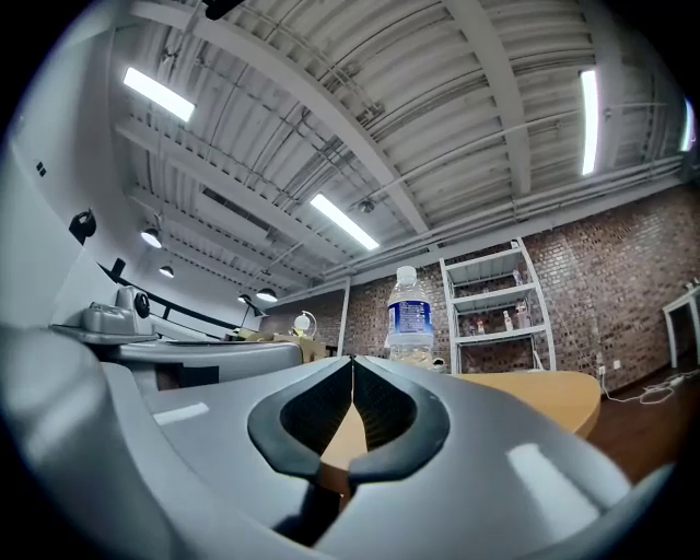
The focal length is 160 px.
I'm checking: pixel (336, 231) further than 5 meters from the camera? Yes or no? no
What is the true 3D distance from pixel (350, 130) to pixel (208, 248)? Use metres. 5.27 meters
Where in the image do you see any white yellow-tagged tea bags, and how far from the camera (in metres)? I don't see any white yellow-tagged tea bags in this image.
Given the bottle at (408, 316) and pixel (456, 271), return the one farther from the camera. pixel (456, 271)
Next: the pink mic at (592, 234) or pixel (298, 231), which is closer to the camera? There isn't a pink mic in this view.
